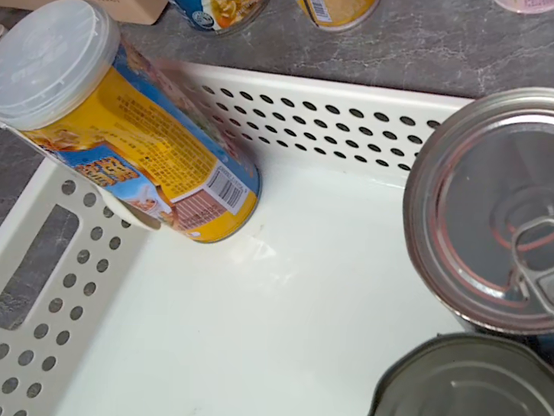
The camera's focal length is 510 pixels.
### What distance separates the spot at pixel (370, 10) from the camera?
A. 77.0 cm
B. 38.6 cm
B. 38.6 cm

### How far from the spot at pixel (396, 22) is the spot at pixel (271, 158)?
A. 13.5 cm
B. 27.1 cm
A. 13.5 cm

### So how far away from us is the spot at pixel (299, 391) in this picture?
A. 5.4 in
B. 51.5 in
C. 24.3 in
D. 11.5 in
D. 11.5 in

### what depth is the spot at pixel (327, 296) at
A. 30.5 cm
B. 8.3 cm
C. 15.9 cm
A. 30.5 cm

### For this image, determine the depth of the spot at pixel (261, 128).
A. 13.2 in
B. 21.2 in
A. 13.2 in

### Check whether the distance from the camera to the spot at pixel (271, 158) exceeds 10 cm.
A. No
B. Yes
B. Yes

